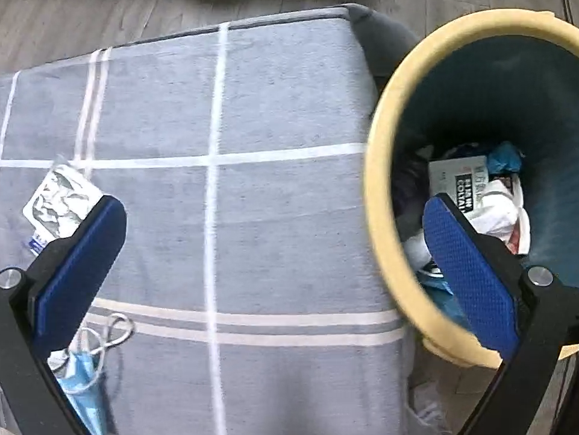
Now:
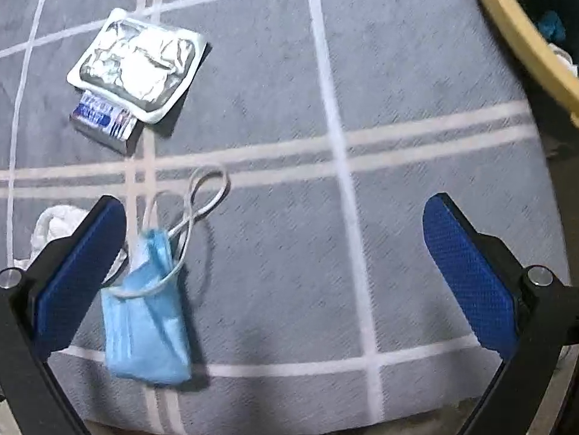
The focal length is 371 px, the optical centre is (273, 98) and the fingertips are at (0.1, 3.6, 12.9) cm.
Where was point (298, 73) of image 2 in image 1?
[189, 256]
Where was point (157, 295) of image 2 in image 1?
[82, 394]
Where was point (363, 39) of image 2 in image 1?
[246, 234]
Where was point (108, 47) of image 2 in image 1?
[50, 198]
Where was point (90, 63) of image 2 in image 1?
[38, 207]
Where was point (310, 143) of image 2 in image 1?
[191, 315]
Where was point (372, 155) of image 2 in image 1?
[235, 334]
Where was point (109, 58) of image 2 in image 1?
[51, 209]
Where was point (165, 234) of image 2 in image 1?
[89, 353]
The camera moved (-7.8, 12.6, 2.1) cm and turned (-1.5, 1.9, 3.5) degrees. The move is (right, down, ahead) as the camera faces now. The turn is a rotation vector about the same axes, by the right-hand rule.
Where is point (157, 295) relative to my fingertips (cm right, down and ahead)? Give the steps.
Same point in image 1: (82, 394)
Lens distortion: too large to triangulate
Depth by eye ≈ 16.5 cm
Right of the camera ≈ -6.0 cm
Down from the camera ≈ 10.2 cm
Offset = (right, down, depth) − fingertips = (-6.0, 10.2, 16.5) − (0.1, 3.6, 12.9) = (-6.1, 6.6, 3.6) cm
Between the fingers? no
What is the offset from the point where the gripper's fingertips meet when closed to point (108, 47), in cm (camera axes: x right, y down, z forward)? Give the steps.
Same point in image 1: (50, 198)
Lens distortion: too large to triangulate
Depth by eye ≈ 24.7 cm
Right of the camera ≈ -11.9 cm
Down from the camera ≈ -3.6 cm
Offset = (right, down, depth) − fingertips = (-11.9, -3.6, 24.7) − (0.1, 3.6, 12.9) = (-12.0, -7.2, 11.8) cm
Between the fingers? no
